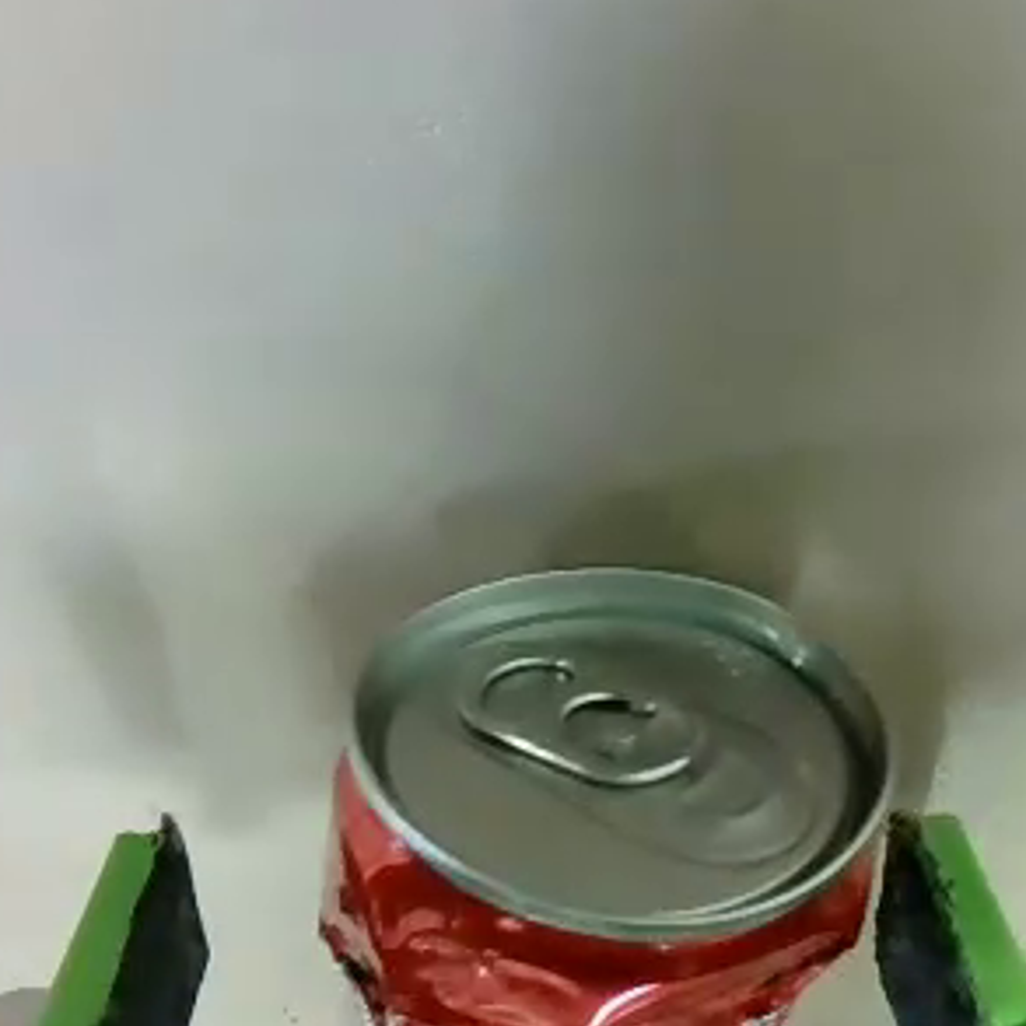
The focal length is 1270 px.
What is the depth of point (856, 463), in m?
0.124
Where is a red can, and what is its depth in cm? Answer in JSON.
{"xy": [614, 779], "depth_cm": 11.3}
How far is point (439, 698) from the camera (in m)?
0.120
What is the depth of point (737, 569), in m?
0.132
